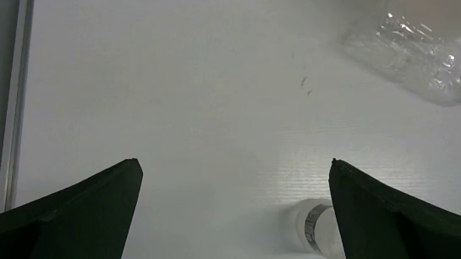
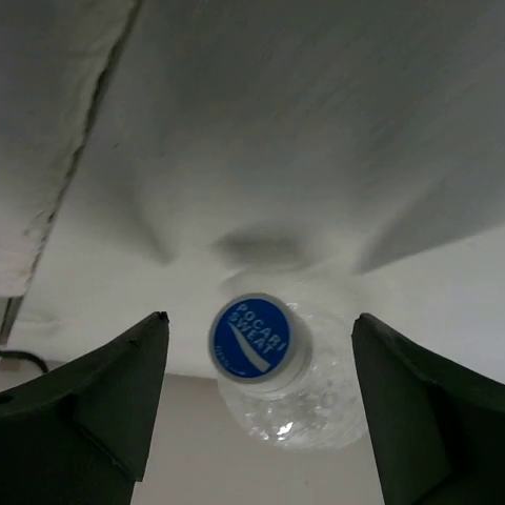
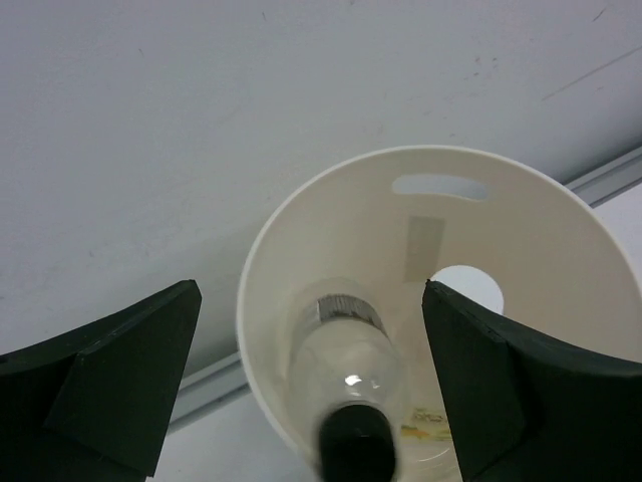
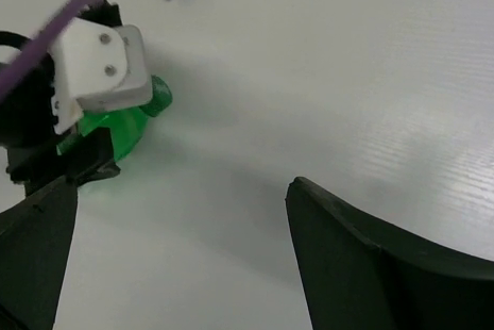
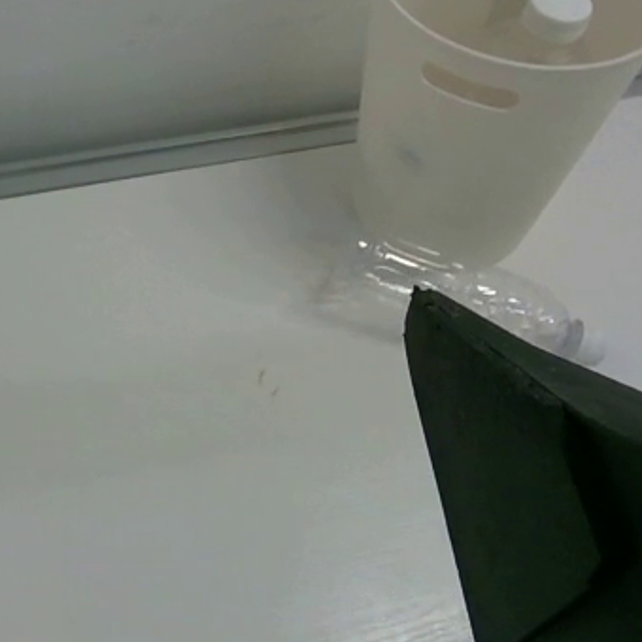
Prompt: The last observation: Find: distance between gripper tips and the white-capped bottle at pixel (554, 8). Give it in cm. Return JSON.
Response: {"value_cm": 41.0}

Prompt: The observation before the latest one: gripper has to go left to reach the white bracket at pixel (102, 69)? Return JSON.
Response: {"value": true}

